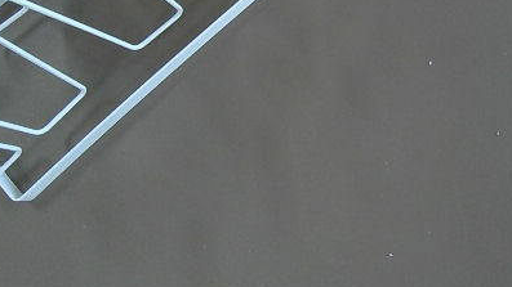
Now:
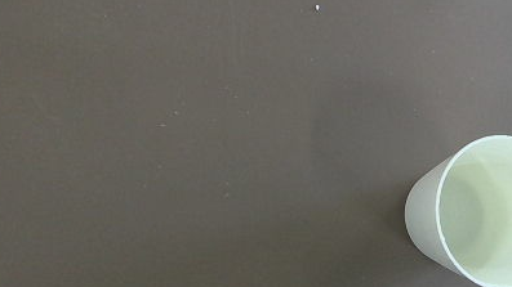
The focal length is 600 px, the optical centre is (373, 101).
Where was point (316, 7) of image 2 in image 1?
out of view
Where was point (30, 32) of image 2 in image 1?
out of view
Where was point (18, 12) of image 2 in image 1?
out of view
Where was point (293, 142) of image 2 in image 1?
out of view
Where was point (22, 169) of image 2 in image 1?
out of view
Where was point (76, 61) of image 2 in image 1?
out of view
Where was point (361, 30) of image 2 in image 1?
out of view
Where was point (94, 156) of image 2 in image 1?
out of view
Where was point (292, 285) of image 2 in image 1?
out of view
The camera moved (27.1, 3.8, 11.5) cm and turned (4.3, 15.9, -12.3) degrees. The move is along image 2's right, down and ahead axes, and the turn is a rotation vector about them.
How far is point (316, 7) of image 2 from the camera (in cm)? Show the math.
In image 1: out of view, so can't triangulate
Estimated depth: about 38.5 cm
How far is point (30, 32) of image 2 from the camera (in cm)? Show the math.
In image 1: out of view, so can't triangulate
Estimated depth: about 33.7 cm
